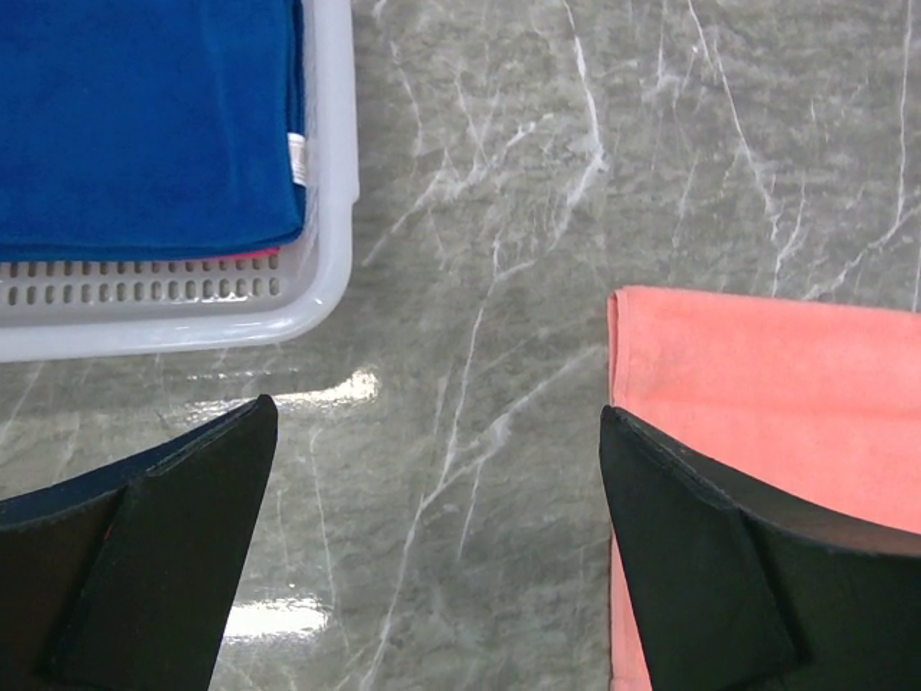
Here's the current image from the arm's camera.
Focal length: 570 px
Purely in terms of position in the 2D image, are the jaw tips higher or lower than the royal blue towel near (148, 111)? In the 2D image, the jaw tips appear lower than the royal blue towel near (148, 111).
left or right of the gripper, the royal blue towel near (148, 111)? Measured against the claw, the royal blue towel near (148, 111) lies left.
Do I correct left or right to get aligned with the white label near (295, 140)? In this image, the white label near (295, 140) sits on the gripper's left.
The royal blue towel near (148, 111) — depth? Looking through the camera, the royal blue towel near (148, 111) is about 28.7 cm away.
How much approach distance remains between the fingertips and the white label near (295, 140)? The along-axis distance from the fingertips to the white label near (295, 140) works out to 17.9 cm.
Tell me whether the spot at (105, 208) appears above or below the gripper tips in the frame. The spot at (105, 208) appears above the gripper tips in the frame.
